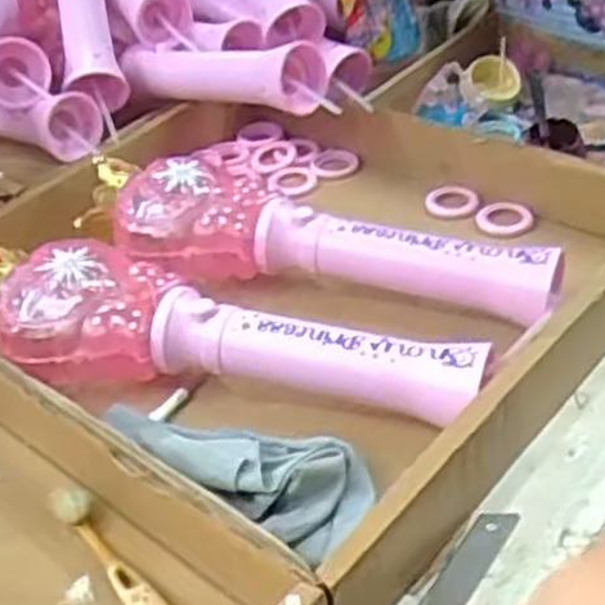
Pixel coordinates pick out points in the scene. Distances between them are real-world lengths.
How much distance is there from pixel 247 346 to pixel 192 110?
0.289 meters

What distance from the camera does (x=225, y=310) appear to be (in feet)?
1.698

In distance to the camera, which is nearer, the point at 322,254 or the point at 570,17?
the point at 322,254

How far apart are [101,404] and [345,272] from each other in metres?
0.167

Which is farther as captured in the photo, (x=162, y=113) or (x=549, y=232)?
(x=162, y=113)

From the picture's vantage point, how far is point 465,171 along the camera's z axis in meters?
0.678

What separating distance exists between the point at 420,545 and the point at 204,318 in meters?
0.171

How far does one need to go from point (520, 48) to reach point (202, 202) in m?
0.355

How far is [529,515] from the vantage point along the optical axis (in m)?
0.466

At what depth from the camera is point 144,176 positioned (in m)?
0.605

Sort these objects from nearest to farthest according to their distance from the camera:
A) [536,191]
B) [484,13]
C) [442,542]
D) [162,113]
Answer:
[442,542], [536,191], [162,113], [484,13]

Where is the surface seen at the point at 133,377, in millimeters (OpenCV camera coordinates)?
(-96, 43, 539)

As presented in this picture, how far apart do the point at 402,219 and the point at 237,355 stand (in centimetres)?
23.6

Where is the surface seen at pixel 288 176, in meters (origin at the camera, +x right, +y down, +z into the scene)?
(-0.010, -0.096, 0.722)

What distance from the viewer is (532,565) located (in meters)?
0.445

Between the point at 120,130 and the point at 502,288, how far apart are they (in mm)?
320

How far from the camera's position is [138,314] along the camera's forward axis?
522mm

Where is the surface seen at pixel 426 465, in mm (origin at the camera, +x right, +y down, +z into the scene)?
(54, 71, 421)

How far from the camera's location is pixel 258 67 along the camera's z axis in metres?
0.659

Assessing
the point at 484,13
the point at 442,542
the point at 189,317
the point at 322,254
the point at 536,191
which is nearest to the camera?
the point at 442,542

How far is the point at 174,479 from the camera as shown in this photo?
434 mm

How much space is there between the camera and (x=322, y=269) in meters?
0.589

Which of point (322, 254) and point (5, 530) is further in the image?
point (322, 254)
